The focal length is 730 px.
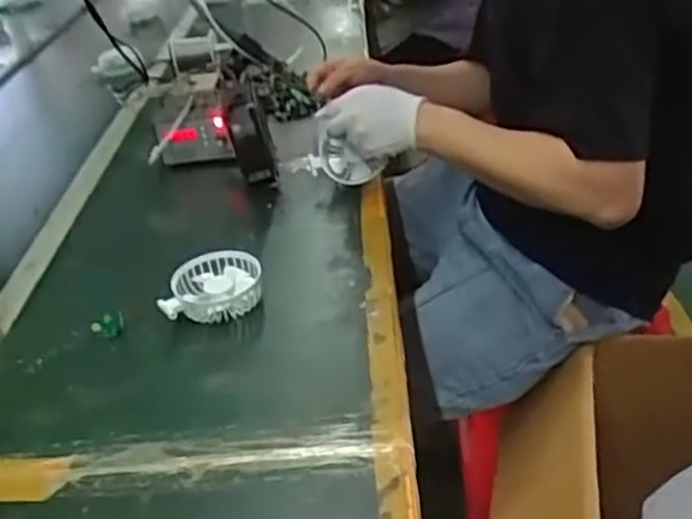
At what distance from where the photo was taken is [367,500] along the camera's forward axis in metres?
0.516

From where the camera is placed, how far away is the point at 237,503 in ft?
1.725

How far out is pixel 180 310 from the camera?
2.256ft

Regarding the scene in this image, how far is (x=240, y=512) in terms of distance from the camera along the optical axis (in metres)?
0.520

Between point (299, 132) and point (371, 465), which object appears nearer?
point (371, 465)

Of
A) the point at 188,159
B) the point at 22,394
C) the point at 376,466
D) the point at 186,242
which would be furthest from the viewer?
the point at 188,159

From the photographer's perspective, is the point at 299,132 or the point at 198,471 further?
the point at 299,132

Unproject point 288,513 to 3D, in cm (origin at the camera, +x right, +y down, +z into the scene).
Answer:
(-4.1, 18.0, 51.6)

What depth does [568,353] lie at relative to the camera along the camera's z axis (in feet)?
3.029

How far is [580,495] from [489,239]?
0.334m

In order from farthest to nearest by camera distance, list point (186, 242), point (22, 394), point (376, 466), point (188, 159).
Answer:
point (188, 159), point (186, 242), point (22, 394), point (376, 466)

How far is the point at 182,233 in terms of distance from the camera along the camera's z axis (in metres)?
0.901

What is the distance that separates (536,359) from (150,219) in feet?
1.694

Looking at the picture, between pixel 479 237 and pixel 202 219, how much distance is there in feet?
1.179

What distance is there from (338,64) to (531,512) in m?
0.637

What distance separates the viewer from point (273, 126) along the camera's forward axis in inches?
41.26

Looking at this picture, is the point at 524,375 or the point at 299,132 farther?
the point at 299,132

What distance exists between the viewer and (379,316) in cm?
68.5

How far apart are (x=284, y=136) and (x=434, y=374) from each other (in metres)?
0.412

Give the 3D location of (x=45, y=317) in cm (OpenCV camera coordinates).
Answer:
(-33.5, 6.5, 80.8)

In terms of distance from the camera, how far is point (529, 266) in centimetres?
92.8

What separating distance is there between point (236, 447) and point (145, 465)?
0.071m

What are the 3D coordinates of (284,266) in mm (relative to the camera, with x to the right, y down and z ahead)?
(-64, 7, 755)
